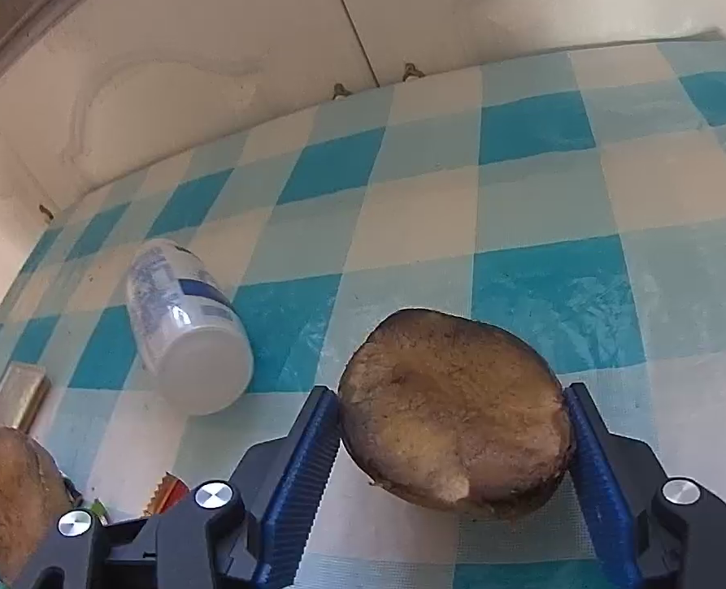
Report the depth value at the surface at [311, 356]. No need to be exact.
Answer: Approximately 186 mm.
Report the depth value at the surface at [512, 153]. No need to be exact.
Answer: Approximately 218 mm.
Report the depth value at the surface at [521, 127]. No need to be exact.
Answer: Approximately 228 mm.
